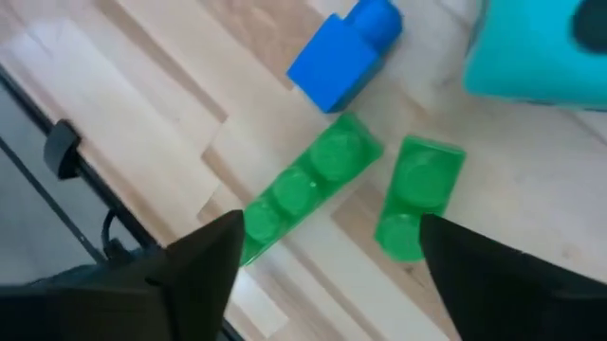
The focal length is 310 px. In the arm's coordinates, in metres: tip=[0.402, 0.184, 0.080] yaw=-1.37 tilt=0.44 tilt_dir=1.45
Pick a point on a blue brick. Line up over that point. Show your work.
Blue brick: pixel (343, 51)
Spot straight below the gripper: (379, 173)
Offset right in the image ~ -0.014 m
Offset up in the image ~ 0.066 m
Image right, in the arm's axes = (cos(yaw), sin(yaw)) = (cos(-1.37), sin(-1.37)) = (0.199, -0.980)
Image up, in the arm's axes = (-sin(yaw), cos(yaw)) = (0.980, 0.199)
Move = offset right * image right + offset up * image up = -0.014 * (0.199, -0.980) + 0.066 * (0.980, 0.199) = (0.062, 0.027) m
Target = tip + move = (0.402, 0.184) + (0.062, 0.027) = (0.464, 0.211) m
Length of the move = sqrt(0.062**2 + 0.027**2) = 0.068 m
Lined up to begin with (within 0.02 m)? 0.068 >= 0.02, so no
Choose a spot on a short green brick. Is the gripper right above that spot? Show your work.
Short green brick: pixel (417, 193)
Spot straight below the gripper: (379, 173)
Offset right in the image ~ 0.025 m
Offset up in the image ~ 0.001 m
Image right, in the arm's axes = (cos(yaw), sin(yaw)) = (cos(-1.37), sin(-1.37)) = (0.199, -0.980)
Image up, in the arm's axes = (-sin(yaw), cos(yaw)) = (0.980, 0.199)
Move = offset right * image right + offset up * image up = 0.025 * (0.199, -0.980) + 0.001 * (0.980, 0.199) = (0.006, -0.024) m
Target = tip + move = (0.402, 0.184) + (0.006, -0.024) = (0.408, 0.160) m
Length of the move = sqrt(0.006**2 + (-0.024)**2) = 0.025 m
Lined up (within 0.02 m)? 0.025 >= 0.02, so no
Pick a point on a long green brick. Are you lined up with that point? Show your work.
Long green brick: pixel (303, 190)
Spot straight below the gripper: (379, 173)
Offset right in the image ~ -0.033 m
Offset up in the image ~ -0.005 m
Image right, in the arm's axes = (cos(yaw), sin(yaw)) = (cos(-1.37), sin(-1.37)) = (0.199, -0.980)
Image up, in the arm's axes = (-sin(yaw), cos(yaw)) = (0.980, 0.199)
Move = offset right * image right + offset up * image up = -0.033 * (0.199, -0.980) + (-0.005) * (0.980, 0.199) = (-0.011, 0.031) m
Target = tip + move = (0.402, 0.184) + (-0.011, 0.031) = (0.391, 0.215) m
Length of the move = sqrt((-0.011)**2 + 0.031**2) = 0.033 m
Lined up (within 0.02 m)? 0.033 >= 0.02, so no
